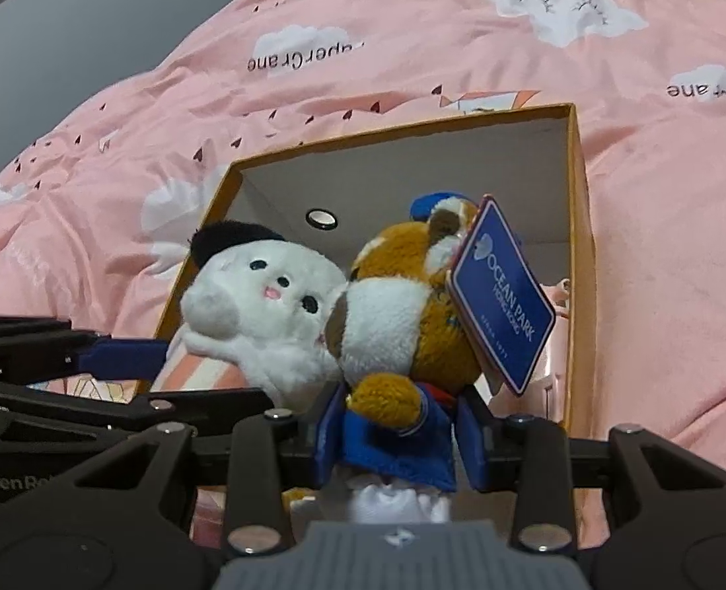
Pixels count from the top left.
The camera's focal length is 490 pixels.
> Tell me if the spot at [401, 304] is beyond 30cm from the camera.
No.
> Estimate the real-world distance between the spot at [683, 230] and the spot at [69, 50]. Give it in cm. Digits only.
178.7
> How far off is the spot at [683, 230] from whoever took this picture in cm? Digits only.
24.5
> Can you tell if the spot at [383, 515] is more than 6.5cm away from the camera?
Yes.
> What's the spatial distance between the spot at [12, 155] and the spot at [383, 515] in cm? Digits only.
168.8
